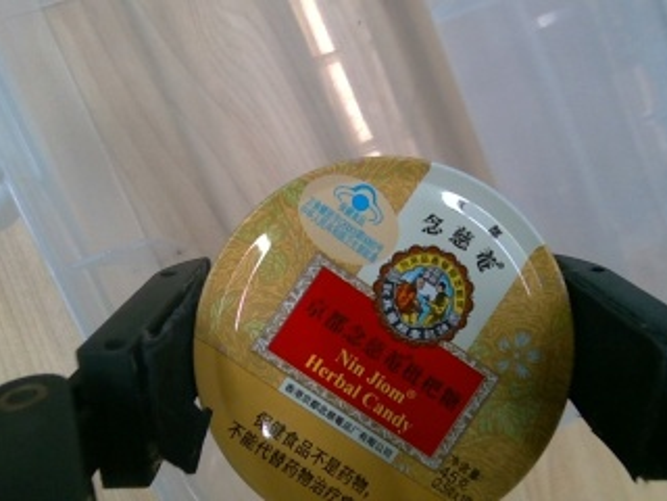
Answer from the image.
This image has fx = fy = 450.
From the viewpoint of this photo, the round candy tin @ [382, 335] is 3 inches away.
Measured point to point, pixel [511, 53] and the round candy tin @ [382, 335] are 9 inches apart.
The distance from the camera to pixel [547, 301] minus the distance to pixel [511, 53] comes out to -6 inches.
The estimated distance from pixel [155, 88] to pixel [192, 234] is 3 inches.
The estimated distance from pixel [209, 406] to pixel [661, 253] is 11 inches.
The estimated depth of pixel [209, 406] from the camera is 3 inches.
